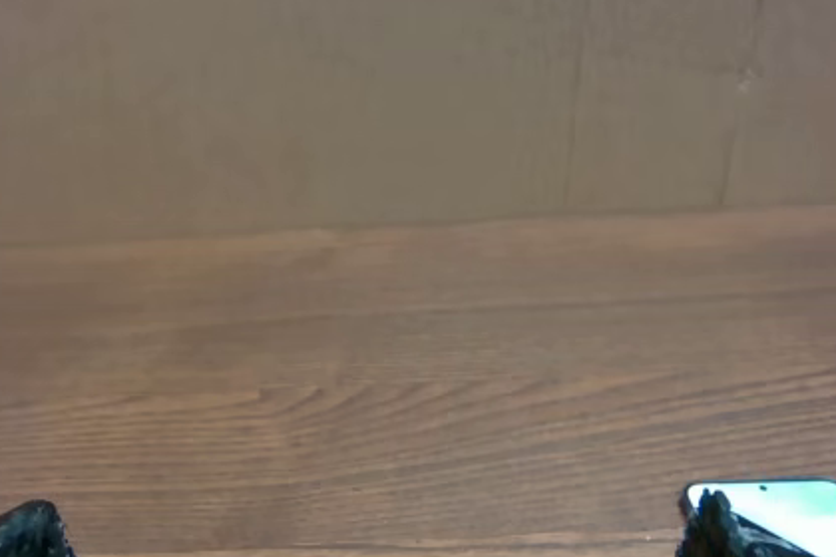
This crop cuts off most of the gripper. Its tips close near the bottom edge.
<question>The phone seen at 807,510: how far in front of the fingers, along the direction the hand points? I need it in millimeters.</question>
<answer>150</answer>
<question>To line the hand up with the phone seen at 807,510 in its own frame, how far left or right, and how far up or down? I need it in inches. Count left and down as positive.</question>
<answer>[-7.5, 5.3]</answer>
